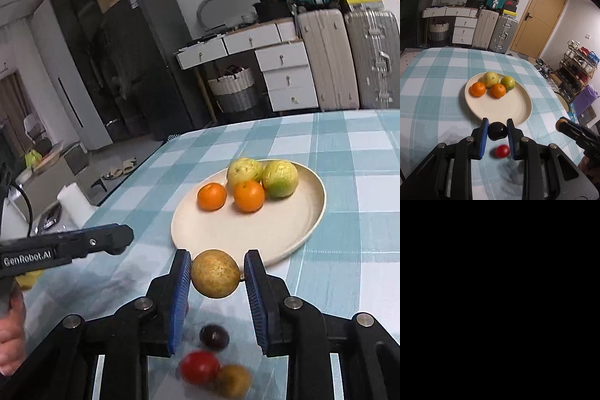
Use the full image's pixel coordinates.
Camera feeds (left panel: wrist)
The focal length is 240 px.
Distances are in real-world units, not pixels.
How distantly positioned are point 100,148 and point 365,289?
3.369 meters

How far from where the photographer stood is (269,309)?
0.073 m

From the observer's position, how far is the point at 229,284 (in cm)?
11.1

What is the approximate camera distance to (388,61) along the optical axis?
92.5cm

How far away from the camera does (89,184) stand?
168.4 cm

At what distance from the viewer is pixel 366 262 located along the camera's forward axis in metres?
0.186

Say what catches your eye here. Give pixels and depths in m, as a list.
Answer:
- tan fruit (215, 273): 0.112 m

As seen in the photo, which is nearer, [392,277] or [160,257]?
[392,277]

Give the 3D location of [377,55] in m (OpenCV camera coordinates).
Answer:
(1.041, -0.874, 0.947)

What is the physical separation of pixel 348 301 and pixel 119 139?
2994 mm

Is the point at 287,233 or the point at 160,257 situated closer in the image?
the point at 287,233

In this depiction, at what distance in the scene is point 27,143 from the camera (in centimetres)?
346.4

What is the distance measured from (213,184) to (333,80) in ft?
4.728

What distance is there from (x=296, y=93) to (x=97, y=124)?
2.379 m

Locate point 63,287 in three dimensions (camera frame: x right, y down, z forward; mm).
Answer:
(-227, 143, 334)

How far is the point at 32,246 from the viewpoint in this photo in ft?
0.402

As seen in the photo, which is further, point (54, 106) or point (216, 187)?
point (54, 106)

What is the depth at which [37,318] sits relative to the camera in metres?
0.291
